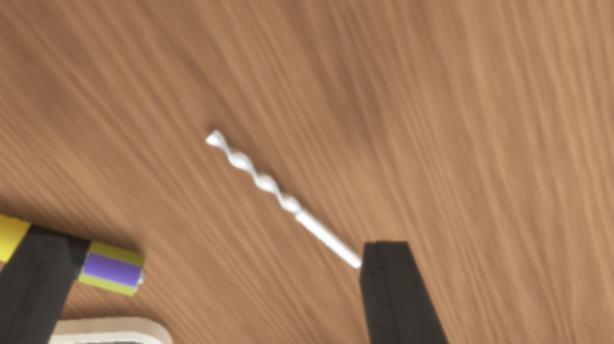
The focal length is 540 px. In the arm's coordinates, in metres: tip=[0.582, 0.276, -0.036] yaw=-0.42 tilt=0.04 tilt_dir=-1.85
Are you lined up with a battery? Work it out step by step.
Battery: at (85, 251)
Going straight down, the gripper lands at: (223, 186)
Error right in the picture ≈ -0.033 m
Error up in the picture ≈ -0.016 m
Picture right, in the arm's axes = (cos(yaw), sin(yaw)) = (cos(-0.42), sin(-0.42)) = (0.913, -0.408)
Picture up, in the arm's axes = (-sin(yaw), cos(yaw)) = (0.408, 0.913)
Move = error right · picture right + error up · picture up = -0.033 · (0.913, -0.408) + (-0.016) · (0.408, 0.913) = (-0.037, -0.001) m
Target = tip + move = (0.582, 0.276) + (-0.037, -0.001) = (0.545, 0.275) m
Distance to move = √((-0.037)² + (-0.001)²) = 0.037 m
Lined up (within 0.02 m)? 0.037 ≥ 0.02, so no
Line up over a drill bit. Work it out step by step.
Drill bit: at (287, 200)
Going straight down, the gripper lands at: (223, 186)
Error right in the picture ≈ 0.016 m
Error up in the picture ≈ -0.002 m
Picture right, in the arm's axes = (cos(yaw), sin(yaw)) = (cos(-0.42), sin(-0.42)) = (0.913, -0.408)
Picture up, in the arm's axes = (-sin(yaw), cos(yaw)) = (0.408, 0.913)
Move = error right · picture right + error up · picture up = 0.016 · (0.913, -0.408) + (-0.002) · (0.408, 0.913) = (0.014, -0.008) m
Target = tip + move = (0.582, 0.276) + (0.014, -0.008) = (0.596, 0.268) m
Distance to move = √(0.014² + (-0.008)²) = 0.016 m
Lined up to begin with (within 0.02 m)? 0.016 < 0.02, so yes
